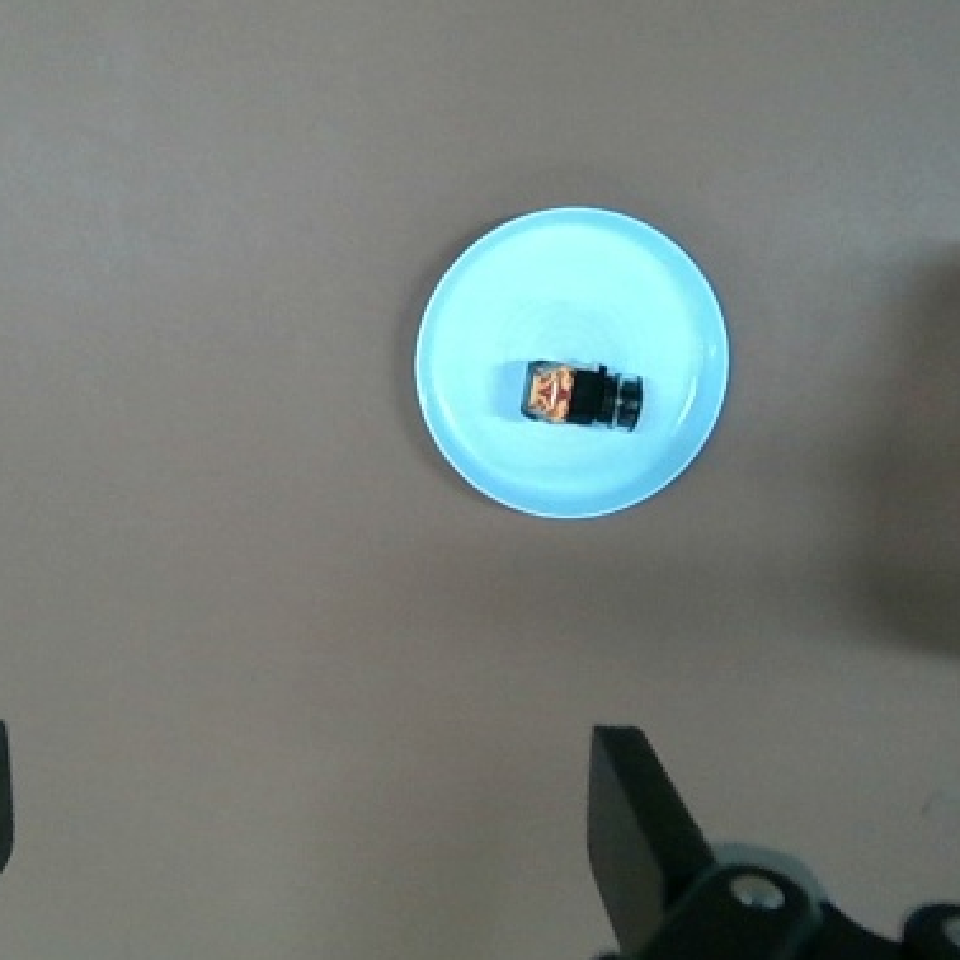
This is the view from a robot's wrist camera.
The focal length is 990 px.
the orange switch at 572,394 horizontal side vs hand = right
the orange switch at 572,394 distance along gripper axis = 16.3 in
